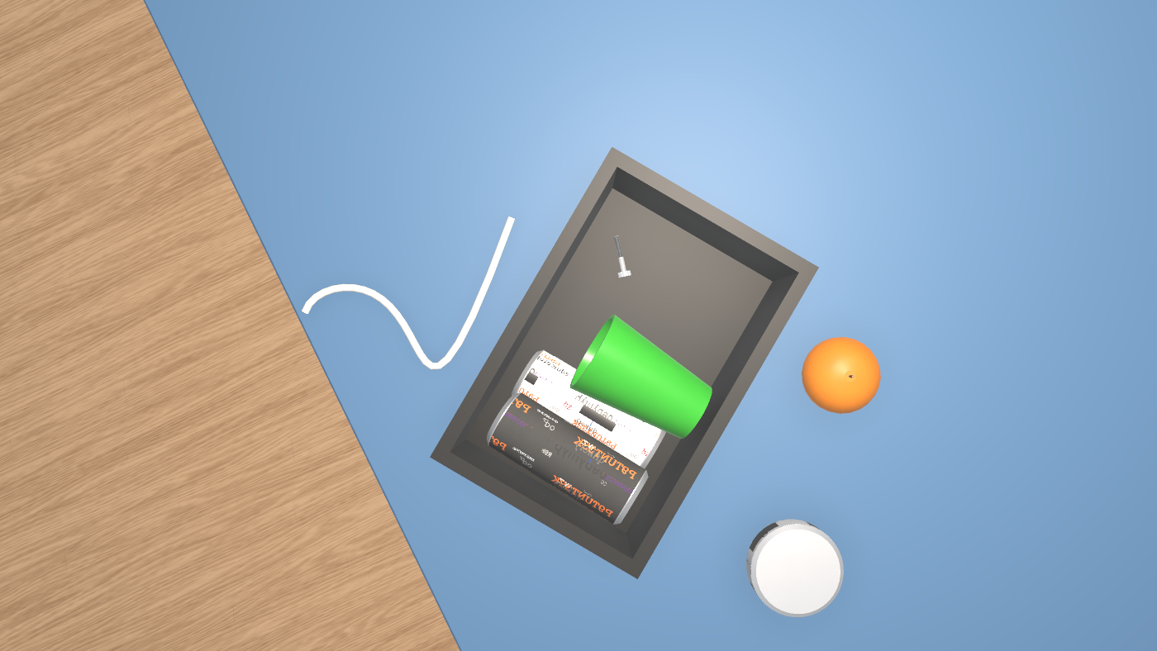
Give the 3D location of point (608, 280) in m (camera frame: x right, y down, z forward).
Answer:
(0.029, -0.043, 0.968)

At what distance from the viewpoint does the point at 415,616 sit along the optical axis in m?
1.74

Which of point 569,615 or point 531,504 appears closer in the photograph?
point 531,504

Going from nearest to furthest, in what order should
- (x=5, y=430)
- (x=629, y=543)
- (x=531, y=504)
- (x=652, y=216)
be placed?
(x=531, y=504), (x=629, y=543), (x=652, y=216), (x=5, y=430)

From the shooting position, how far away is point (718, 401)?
0.88 m

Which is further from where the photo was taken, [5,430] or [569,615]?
[5,430]

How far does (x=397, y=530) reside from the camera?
5.725 feet

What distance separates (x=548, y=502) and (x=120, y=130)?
1262mm

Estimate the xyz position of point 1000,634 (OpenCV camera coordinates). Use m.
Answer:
(0.398, 0.292, 0.964)

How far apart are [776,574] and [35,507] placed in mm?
1380

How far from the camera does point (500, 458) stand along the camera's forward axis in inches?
37.97

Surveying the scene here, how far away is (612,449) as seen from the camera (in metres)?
0.88

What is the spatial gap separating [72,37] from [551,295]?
125.3 cm

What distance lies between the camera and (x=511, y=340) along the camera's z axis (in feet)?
2.79

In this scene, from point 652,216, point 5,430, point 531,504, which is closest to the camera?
point 531,504

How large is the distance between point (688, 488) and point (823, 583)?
18.5 centimetres

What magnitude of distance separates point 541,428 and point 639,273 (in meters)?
0.20

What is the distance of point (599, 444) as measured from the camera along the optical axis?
2.809 feet

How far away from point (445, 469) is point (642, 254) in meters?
0.28

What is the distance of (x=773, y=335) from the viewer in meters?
0.85

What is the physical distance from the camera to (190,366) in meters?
1.75

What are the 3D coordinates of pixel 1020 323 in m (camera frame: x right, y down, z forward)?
(0.420, -0.002, 0.970)

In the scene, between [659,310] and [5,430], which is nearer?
[659,310]
